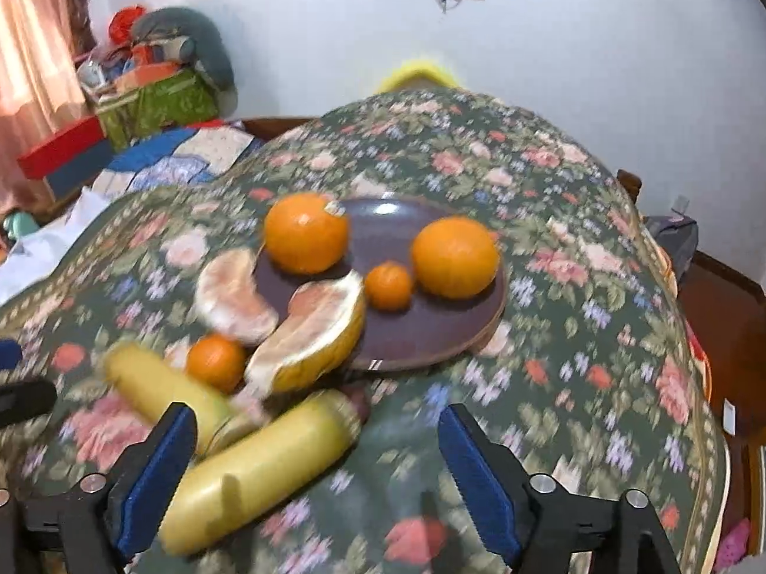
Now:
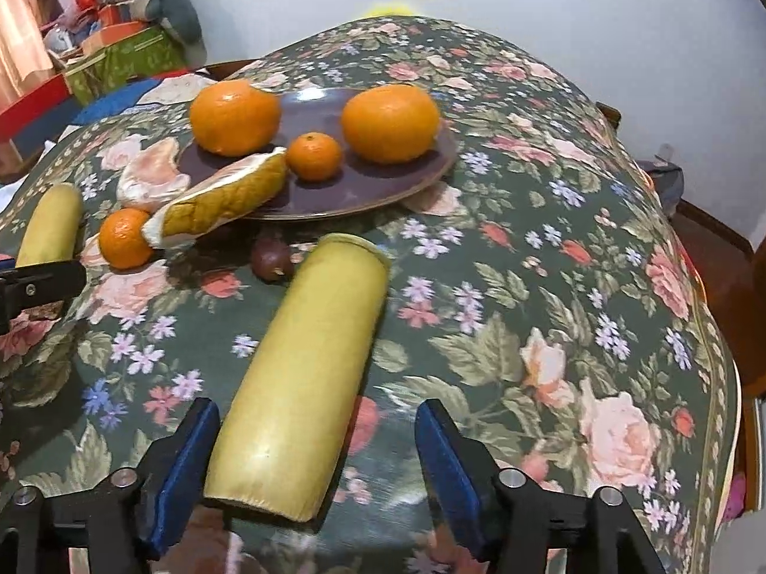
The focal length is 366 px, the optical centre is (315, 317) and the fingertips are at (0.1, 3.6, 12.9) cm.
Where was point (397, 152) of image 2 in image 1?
[460, 290]
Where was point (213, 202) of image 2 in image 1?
[317, 364]
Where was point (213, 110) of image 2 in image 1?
[290, 234]
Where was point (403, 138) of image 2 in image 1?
[467, 280]
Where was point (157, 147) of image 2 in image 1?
[231, 260]
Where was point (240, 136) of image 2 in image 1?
[316, 261]
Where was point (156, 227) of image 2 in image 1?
[266, 381]
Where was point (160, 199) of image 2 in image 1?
[251, 336]
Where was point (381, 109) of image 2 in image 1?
[450, 251]
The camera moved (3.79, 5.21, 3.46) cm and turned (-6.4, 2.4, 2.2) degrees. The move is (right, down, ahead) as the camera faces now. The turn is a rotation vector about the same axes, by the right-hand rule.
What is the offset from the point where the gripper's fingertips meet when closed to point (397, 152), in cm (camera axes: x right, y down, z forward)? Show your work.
Match in image 1: (460, 290)
Lens distortion: too large to triangulate
Estimated depth ≈ 19.7 cm
Right of the camera ≈ 4.9 cm
Down from the camera ≈ -9.8 cm
Offset = (right, down, depth) − fingertips = (4.9, -9.8, 19.7) − (0.1, 3.6, 12.9) = (4.8, -13.4, 6.8) cm
Would the fingertips close on that exact spot? no
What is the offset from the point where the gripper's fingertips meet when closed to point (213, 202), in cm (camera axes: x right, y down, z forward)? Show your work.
Match in image 1: (317, 364)
Lens distortion: small
Without the rotation = (317, 364) rotated by (6.4, -2.4, -2.2) degrees = (303, 323)
Disparity in y = 323 − 202 = 121 px
Pixels from centre = 323 − 317 = 6 px
Depth = (focal length × move down − pixels from centre × move ahead) / disparity = (366 × 5.21 − 6 × 3.46) / 121 = (1906.86 − 20.76) / 121 = 1886.1 / 121 = 15.6 cm
Right of the camera ≈ -4.6 cm
Down from the camera ≈ -5.2 cm
Offset = (right, down, depth) − fingertips = (-4.6, -5.2, 15.6) − (0.1, 3.6, 12.9) = (-4.7, -8.8, 2.7) cm
Would the fingertips close on that exact spot? no
